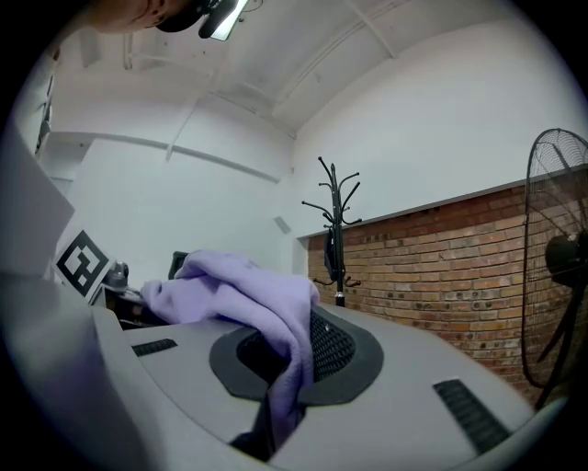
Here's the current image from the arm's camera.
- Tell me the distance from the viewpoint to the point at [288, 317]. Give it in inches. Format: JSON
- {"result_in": 3.3}
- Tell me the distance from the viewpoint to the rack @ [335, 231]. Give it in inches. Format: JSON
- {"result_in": 28.2}
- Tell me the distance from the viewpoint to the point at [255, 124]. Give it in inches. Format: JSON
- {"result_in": 60.9}
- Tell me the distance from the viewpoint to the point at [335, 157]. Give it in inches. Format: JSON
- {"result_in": 46.8}
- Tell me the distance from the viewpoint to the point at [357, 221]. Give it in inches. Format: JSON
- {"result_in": 28.5}
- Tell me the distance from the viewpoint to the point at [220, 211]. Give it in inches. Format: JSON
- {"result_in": 47.7}
